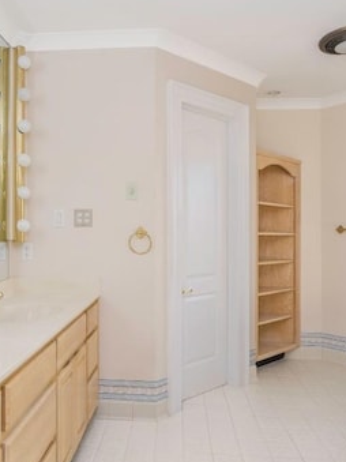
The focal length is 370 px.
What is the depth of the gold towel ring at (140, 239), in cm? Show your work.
Opposite edges: (140, 226), (140, 255)
Real size ≈ 18.3 cm
Apparent size = 255 - 226 = 29 px
Distance = focal length × real size / apparent size = 370 × 18.3 / 29 = 233.5 cm
